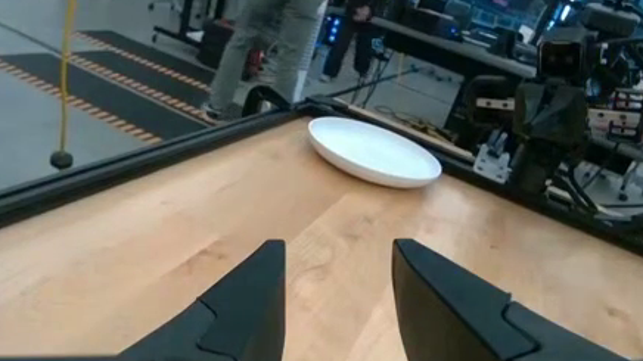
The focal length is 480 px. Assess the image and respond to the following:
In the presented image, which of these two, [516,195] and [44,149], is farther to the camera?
[44,149]

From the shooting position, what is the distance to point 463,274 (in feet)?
0.283

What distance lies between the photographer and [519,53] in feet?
4.364

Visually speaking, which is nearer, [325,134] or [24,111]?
[325,134]

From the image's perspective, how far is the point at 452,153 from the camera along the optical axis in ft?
2.470

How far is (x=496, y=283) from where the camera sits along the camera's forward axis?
1.452ft

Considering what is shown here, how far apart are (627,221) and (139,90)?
2.613 metres

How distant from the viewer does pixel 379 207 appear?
52.0 centimetres

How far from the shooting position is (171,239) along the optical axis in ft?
1.196

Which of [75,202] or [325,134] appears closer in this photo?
[75,202]

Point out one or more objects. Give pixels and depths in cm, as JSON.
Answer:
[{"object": "table", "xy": [257, 226], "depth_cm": 41.9}, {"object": "round white plate", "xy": [373, 152], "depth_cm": 64.5}]

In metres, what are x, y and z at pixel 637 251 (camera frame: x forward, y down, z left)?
(0.623, 0.091, -0.405)

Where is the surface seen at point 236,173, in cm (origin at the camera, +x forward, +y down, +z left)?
(49.7, -0.8, 8.9)

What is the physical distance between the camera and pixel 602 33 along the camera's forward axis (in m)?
0.547

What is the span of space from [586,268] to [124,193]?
1.582 feet

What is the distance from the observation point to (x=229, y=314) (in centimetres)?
6.8

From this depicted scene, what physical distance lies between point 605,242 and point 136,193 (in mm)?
560

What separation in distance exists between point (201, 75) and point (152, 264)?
3.150 meters
